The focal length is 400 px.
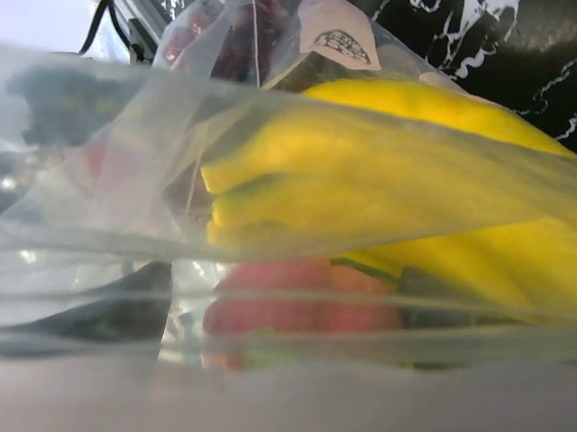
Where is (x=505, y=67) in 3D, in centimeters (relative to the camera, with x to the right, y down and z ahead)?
(7.9, -5.4, 14.4)

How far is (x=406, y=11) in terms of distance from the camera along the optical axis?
0.559 ft

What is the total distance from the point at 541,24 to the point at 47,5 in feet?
2.330

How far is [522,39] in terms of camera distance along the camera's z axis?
0.447ft

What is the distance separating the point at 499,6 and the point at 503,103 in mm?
33

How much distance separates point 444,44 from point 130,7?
0.447m

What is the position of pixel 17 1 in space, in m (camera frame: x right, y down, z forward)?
(-0.401, -0.318, 0.585)

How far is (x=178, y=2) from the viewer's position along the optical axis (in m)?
0.365

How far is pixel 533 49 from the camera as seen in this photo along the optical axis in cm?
13.5

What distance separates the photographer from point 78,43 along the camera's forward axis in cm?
67.2

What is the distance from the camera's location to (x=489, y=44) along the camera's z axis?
0.146 metres

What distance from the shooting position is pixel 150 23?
0.444m

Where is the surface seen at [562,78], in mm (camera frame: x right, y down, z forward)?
(90, -45, 130)

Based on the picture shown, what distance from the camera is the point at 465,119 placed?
0.112 meters

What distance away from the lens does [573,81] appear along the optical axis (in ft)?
0.420
